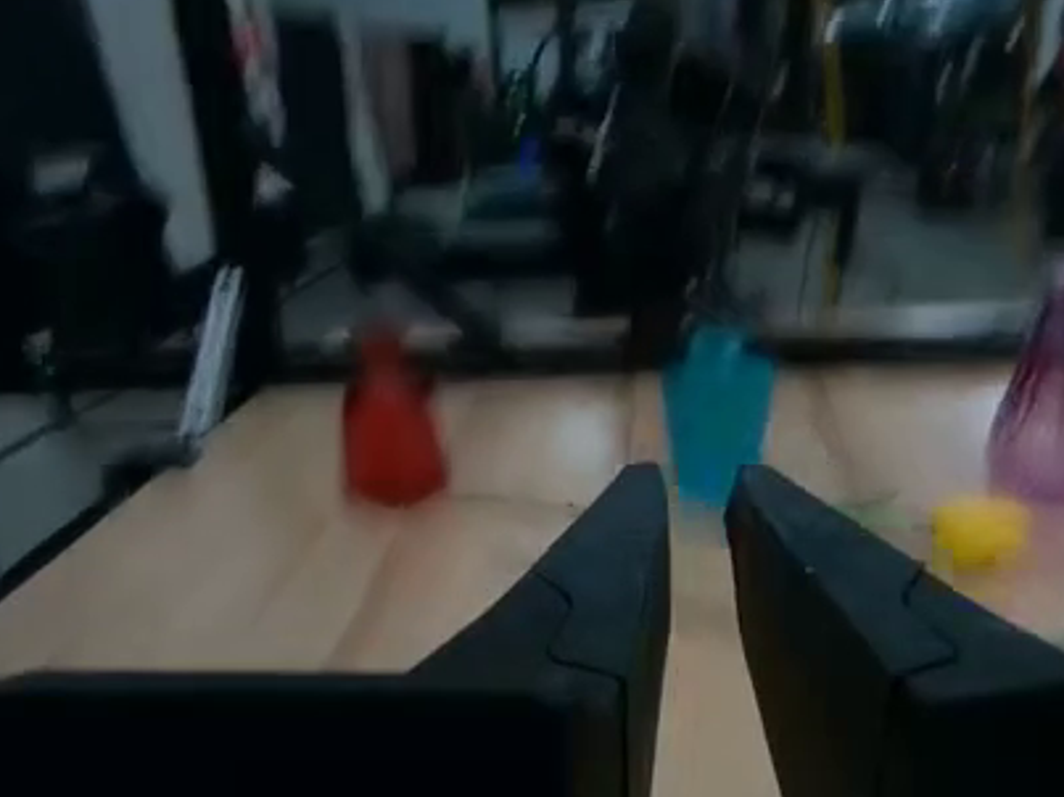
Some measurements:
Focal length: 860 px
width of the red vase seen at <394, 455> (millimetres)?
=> A gripper closing on the red vase seen at <394, 455> needs an opening of about 53 millimeters.
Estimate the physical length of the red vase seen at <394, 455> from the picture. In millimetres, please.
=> At its longest, the red vase seen at <394, 455> measures roughly 107 millimeters.
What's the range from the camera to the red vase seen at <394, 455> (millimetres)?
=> The depth of the red vase seen at <394, 455> is 530 millimeters.
